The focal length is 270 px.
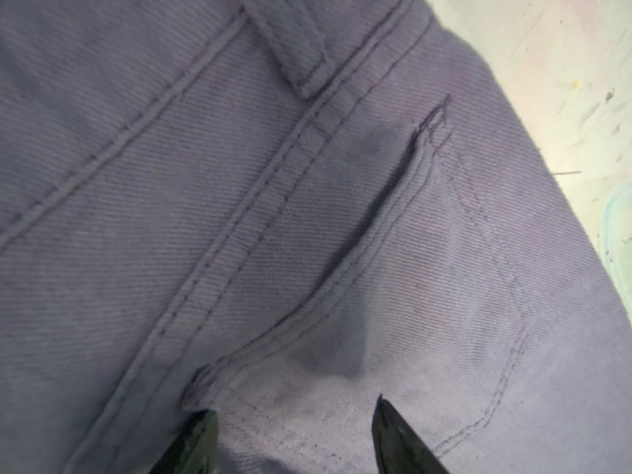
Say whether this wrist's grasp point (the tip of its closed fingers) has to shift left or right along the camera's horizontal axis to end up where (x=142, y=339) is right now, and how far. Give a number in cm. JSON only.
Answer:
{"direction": "left", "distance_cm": 4.5}

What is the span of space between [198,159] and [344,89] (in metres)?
0.050

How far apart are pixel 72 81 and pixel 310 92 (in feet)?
0.202

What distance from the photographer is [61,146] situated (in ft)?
0.203

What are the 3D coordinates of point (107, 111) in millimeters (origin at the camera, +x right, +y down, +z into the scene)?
(-53, -30, 65)

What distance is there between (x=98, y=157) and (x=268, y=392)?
0.284ft

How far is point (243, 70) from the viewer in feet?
0.249

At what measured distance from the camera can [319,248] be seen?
0.301 feet

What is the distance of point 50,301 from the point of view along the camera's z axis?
2.53 inches

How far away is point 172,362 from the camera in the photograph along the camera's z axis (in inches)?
3.08

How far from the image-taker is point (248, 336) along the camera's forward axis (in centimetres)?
8.7

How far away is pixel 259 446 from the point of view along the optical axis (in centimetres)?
9.6

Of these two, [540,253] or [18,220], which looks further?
[540,253]

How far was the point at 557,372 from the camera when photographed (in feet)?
0.530

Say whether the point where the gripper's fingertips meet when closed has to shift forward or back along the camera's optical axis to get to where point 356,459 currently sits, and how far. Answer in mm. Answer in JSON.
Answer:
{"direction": "forward", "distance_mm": 26}

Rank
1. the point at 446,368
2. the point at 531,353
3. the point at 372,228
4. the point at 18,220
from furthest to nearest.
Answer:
the point at 531,353 → the point at 446,368 → the point at 372,228 → the point at 18,220

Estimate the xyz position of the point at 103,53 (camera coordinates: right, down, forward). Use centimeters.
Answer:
(-5.3, -4.2, 6.3)

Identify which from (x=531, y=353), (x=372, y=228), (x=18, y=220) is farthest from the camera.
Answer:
(x=531, y=353)

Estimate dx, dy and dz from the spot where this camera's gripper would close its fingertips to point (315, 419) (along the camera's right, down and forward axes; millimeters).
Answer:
(6, 15, 12)

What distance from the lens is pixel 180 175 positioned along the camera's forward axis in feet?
0.241

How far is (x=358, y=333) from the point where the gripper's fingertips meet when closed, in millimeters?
31

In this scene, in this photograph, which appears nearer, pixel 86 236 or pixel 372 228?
pixel 86 236

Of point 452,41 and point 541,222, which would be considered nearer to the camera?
point 452,41

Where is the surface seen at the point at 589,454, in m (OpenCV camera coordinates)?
(0.197, 0.147, 0.200)

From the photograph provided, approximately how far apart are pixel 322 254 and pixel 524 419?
164 millimetres

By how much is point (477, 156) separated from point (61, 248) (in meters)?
0.146

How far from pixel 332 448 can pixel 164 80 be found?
0.458 feet
